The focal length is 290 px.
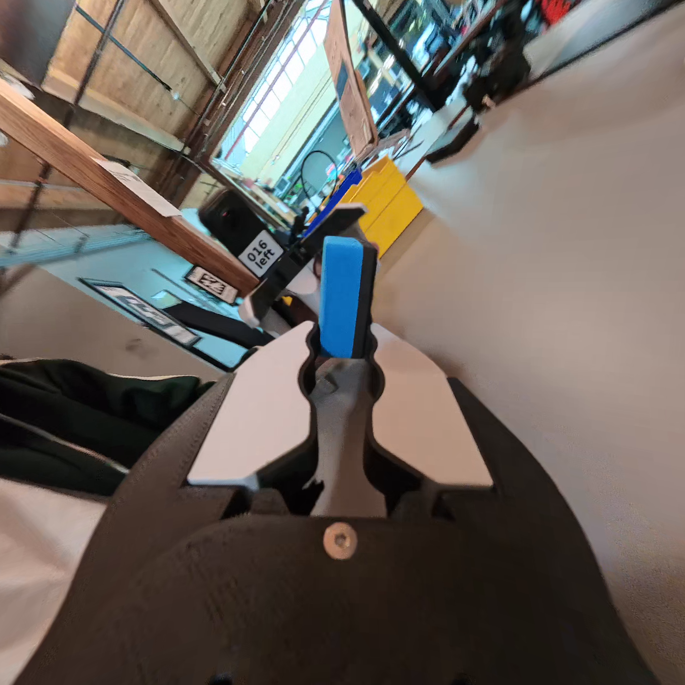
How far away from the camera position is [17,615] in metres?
0.22

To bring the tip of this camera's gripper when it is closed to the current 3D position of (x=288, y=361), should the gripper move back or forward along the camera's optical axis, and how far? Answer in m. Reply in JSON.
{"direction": "back", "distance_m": 0.044}

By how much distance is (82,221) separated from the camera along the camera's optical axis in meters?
4.21

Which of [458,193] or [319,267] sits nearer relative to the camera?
[319,267]

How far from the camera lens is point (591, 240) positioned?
18.0cm

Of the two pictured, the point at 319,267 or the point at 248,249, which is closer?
the point at 319,267

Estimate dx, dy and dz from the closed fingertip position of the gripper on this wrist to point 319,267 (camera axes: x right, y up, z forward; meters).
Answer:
(-0.021, 0.062, 0.118)

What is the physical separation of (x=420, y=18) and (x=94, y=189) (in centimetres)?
579.2

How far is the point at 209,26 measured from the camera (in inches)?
160.18

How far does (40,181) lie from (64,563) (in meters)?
4.09

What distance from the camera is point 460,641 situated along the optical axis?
0.04 meters

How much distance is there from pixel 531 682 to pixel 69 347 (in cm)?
477.2

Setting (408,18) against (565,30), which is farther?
(408,18)

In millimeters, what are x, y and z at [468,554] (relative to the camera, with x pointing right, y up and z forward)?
(22, -36, 49)

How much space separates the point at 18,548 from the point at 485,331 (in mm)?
432

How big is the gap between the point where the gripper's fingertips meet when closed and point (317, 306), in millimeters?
127

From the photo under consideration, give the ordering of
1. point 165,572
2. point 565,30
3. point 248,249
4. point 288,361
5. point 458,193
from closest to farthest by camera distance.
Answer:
point 165,572, point 288,361, point 248,249, point 458,193, point 565,30

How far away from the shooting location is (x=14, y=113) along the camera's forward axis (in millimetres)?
1452

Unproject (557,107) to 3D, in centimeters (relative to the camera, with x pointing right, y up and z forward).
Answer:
(24.1, 26.4, 32.2)

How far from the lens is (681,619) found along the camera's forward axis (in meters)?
0.08

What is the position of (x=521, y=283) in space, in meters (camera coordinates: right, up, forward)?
(0.128, 0.042, 0.205)

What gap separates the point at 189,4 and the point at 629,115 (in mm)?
5580

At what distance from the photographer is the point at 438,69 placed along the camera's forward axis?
2.44 meters

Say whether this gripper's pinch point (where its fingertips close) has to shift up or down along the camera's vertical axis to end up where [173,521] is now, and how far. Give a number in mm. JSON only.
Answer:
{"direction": "down", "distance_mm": 42}

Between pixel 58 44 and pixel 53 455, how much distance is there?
2.43 metres

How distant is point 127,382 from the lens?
395 mm

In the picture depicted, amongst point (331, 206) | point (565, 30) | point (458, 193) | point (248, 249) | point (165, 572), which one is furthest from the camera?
point (331, 206)
